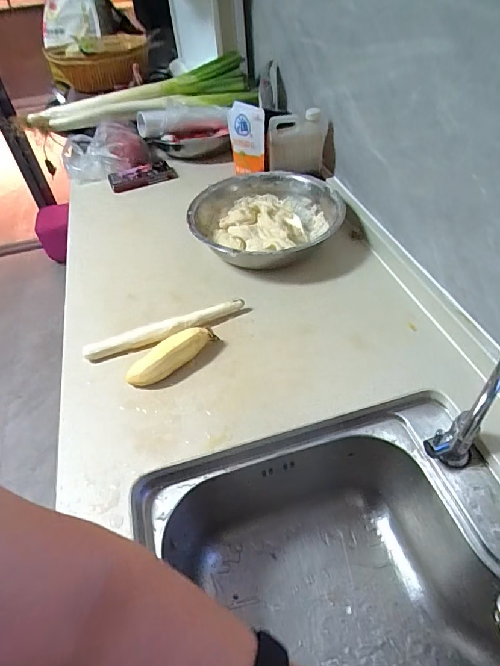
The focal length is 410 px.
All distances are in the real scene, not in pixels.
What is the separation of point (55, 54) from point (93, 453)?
4.093 ft

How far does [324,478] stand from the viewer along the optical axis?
0.611 meters

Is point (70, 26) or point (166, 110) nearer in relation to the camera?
point (166, 110)

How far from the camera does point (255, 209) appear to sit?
819 millimetres

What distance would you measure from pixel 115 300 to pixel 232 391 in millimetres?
310

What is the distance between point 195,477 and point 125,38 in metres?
1.423

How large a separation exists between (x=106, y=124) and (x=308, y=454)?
3.297ft

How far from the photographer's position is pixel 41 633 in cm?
20.1

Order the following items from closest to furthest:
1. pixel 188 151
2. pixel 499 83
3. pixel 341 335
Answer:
pixel 499 83
pixel 341 335
pixel 188 151

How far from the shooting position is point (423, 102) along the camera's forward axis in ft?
1.921

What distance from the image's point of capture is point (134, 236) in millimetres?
914

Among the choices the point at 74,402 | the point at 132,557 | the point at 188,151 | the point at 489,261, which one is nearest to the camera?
the point at 132,557

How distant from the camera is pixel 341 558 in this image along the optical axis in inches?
25.20

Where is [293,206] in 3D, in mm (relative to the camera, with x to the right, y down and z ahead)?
(92, -270, 877)

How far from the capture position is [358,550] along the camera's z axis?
641mm

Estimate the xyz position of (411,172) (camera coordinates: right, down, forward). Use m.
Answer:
(0.261, -0.259, 0.661)

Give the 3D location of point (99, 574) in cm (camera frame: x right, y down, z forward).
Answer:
(-8.4, 13.5, 22.8)

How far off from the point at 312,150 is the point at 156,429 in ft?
2.268

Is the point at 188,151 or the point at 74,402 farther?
the point at 188,151

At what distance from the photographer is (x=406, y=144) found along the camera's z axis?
2.161 feet

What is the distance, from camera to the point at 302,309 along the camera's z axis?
2.300 ft

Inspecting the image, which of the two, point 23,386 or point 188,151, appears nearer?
point 188,151

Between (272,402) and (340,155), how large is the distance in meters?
0.589
